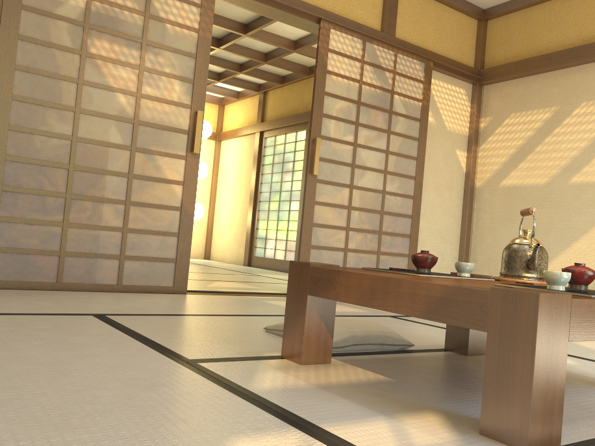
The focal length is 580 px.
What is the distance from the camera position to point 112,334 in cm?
224

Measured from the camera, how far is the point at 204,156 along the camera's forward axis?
10.7 meters

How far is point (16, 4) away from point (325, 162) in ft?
7.94

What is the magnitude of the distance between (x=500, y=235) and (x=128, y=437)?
16.4ft

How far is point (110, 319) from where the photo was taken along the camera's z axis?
8.50 feet

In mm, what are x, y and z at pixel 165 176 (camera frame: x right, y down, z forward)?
(-906, -316, 3968)

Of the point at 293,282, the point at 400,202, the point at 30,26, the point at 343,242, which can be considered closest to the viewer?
the point at 293,282

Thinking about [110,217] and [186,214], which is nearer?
[110,217]

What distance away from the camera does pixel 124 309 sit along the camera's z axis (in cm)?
297

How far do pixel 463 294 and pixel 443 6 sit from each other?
4.91 metres

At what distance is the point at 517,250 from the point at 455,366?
1.65 ft

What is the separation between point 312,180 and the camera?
4.65 m

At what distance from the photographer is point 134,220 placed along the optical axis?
3.85 m

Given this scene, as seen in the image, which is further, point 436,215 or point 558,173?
point 436,215

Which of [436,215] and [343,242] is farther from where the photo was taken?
[436,215]

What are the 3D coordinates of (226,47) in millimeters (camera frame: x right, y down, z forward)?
(-943, -2335, 7675)

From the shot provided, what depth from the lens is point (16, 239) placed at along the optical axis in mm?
3458

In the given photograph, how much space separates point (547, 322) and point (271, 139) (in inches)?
325

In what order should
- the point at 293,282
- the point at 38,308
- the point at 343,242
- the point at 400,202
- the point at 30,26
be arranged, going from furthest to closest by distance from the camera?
the point at 400,202, the point at 343,242, the point at 30,26, the point at 38,308, the point at 293,282

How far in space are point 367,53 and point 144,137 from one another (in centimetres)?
215

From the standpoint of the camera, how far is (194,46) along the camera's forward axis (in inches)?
160

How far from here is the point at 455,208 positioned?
228 inches

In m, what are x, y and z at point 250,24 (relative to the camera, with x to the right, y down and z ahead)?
(-0.56, -2.38, 6.93)
